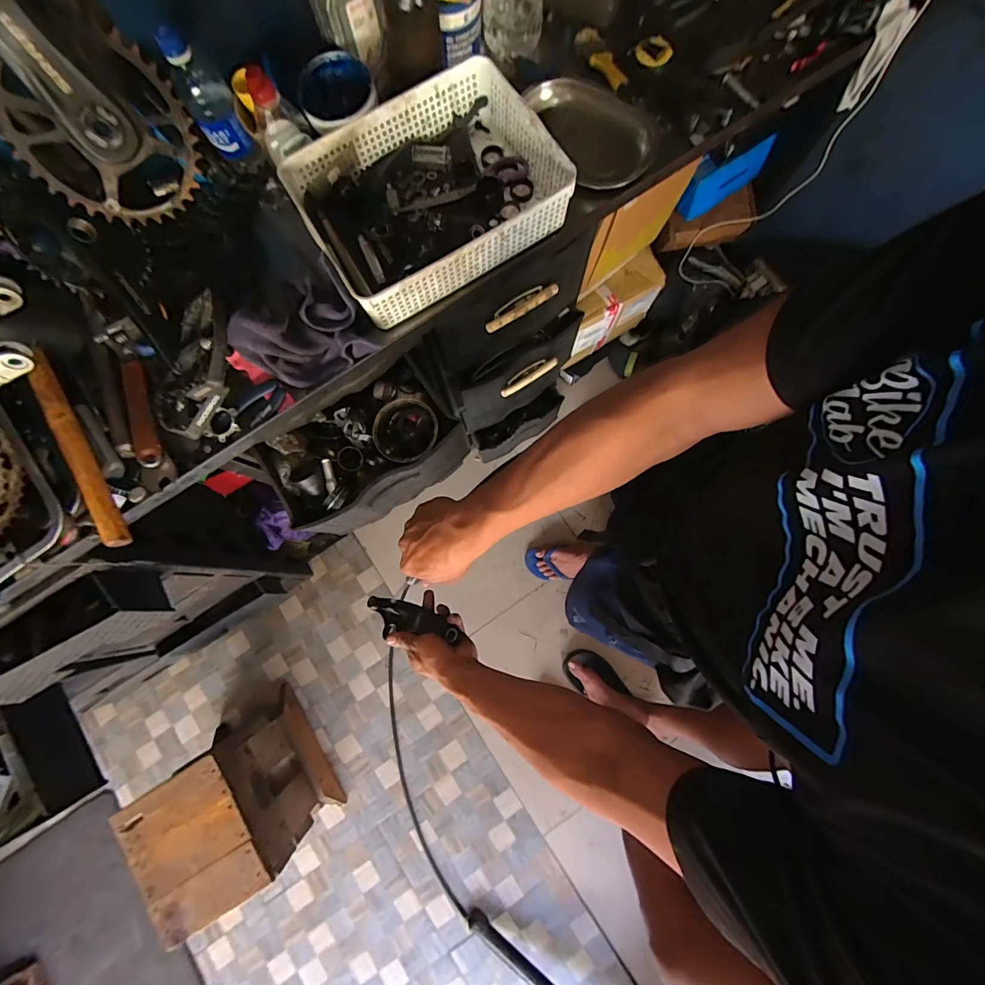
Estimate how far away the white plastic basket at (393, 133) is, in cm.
59.4
